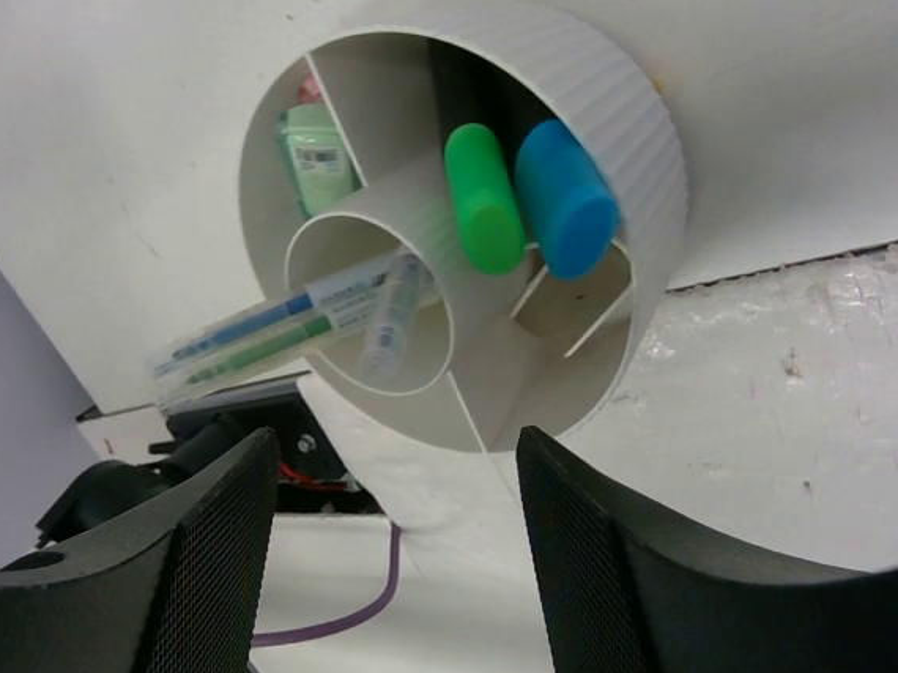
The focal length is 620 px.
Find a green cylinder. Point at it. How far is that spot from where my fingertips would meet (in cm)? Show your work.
Where the fingertips would meet: at (400, 434), depth ≈ 14.9 cm
Green cylinder: at (482, 197), depth ≈ 14.8 cm
Forward = object depth − fingertip depth = 14.8 − 14.9 = -0.1 cm
Right of the fingertips ≈ 2.0 cm
Down from the fingertips ≈ -5.7 cm
Distance = √(forward² + right² + down²) = √((-0.1)² + 2.0² + (-5.7)²) = 6.0 cm
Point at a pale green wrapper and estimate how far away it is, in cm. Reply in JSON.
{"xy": [315, 153], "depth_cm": 19.8}
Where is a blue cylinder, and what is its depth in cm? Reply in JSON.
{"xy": [566, 197], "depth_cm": 14.7}
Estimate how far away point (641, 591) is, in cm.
7.6
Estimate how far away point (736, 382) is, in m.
0.256
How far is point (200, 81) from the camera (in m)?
0.335
